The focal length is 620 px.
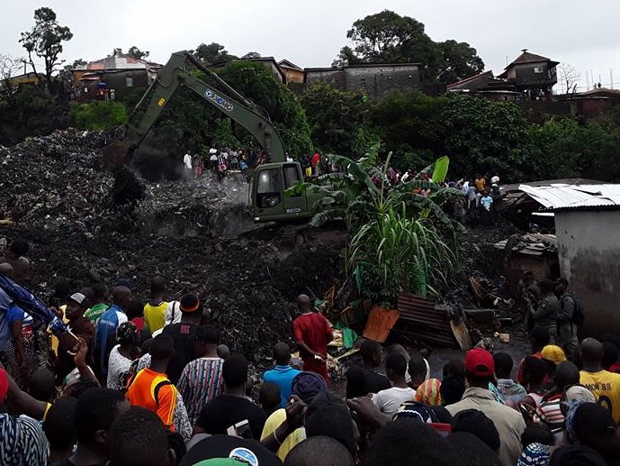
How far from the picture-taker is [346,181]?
12882 millimetres

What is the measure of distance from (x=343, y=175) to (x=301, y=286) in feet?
8.47

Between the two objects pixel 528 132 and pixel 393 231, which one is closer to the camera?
pixel 393 231

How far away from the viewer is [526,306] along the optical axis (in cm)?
1246

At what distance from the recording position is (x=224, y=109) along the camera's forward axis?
16.1 m

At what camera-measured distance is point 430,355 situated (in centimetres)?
1050

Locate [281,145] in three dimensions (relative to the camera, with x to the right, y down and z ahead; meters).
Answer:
(-0.76, -2.30, 16.30)

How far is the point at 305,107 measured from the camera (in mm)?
33754

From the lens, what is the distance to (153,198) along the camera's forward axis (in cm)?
2038

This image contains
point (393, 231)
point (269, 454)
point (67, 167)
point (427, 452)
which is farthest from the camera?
point (67, 167)

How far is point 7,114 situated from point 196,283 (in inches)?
1144

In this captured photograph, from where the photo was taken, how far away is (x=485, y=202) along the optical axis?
21728mm

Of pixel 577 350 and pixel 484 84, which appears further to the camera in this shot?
pixel 484 84

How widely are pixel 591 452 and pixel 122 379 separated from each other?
10.6 ft

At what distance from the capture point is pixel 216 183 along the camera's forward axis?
24.1 meters

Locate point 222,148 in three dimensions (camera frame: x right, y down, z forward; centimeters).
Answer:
(-387, -374, 2722)

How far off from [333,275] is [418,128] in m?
22.7

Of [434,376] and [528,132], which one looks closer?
[434,376]

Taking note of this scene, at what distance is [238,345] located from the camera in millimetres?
9640

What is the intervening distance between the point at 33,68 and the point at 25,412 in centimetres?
3838

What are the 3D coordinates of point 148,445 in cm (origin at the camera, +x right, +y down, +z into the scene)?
(-65, 86, 248)

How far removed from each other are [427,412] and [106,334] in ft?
10.3

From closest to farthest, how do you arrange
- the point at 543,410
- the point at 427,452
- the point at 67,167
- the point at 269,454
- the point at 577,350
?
the point at 427,452 → the point at 269,454 → the point at 543,410 → the point at 577,350 → the point at 67,167
